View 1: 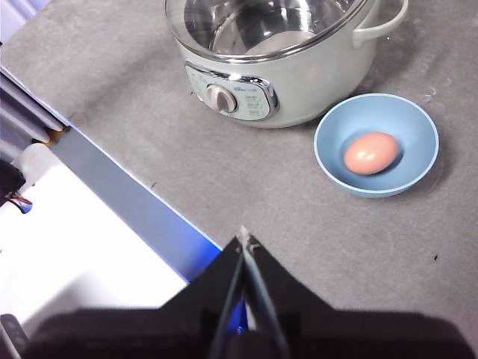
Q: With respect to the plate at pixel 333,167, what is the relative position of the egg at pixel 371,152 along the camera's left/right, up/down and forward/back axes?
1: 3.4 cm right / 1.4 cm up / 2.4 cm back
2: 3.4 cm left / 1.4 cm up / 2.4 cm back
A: 1
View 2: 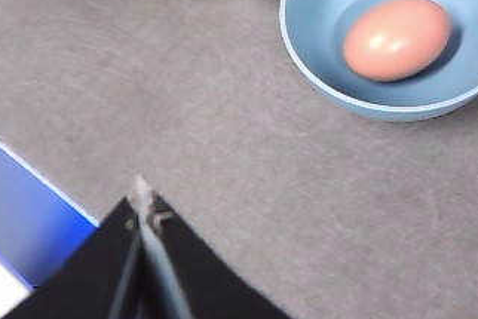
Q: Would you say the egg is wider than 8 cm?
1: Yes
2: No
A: 2
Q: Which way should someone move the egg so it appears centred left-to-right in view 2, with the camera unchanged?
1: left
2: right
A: 1
